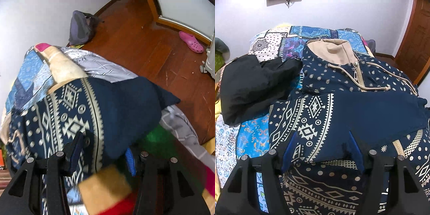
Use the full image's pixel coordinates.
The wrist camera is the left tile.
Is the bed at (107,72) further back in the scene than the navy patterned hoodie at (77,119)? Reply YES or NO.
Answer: YES
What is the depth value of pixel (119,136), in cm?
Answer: 10.1 cm
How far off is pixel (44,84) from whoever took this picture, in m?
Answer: 0.335 m
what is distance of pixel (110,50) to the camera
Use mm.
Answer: 849 mm
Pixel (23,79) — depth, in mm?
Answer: 426 mm
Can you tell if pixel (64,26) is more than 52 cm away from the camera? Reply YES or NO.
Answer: YES
